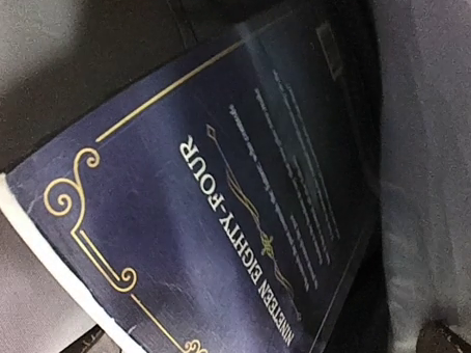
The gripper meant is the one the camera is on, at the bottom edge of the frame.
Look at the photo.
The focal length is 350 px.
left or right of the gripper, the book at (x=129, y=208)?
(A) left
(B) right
(A) left
